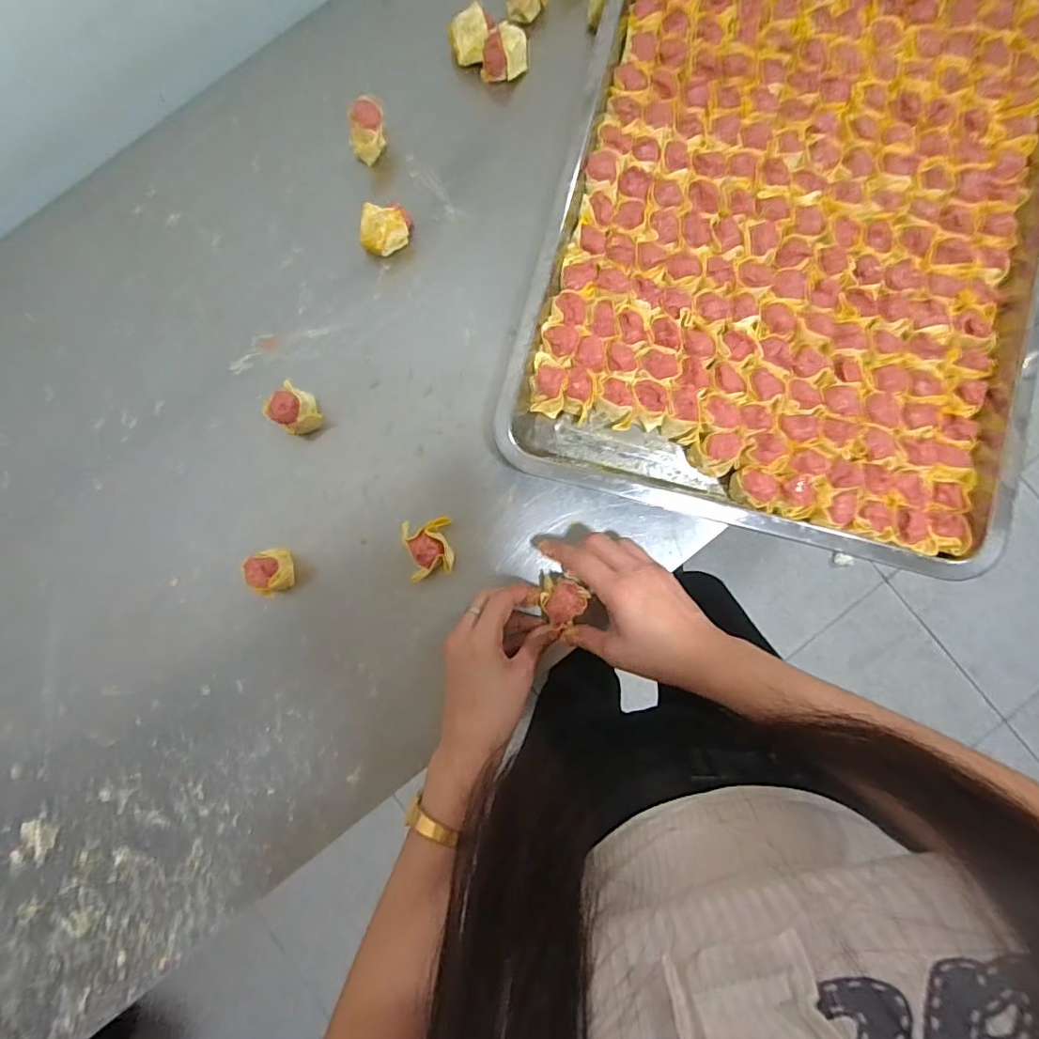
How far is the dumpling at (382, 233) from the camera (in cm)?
46.4
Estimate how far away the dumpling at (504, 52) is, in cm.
47.6
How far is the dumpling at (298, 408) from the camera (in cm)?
44.7
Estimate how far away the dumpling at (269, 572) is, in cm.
43.5
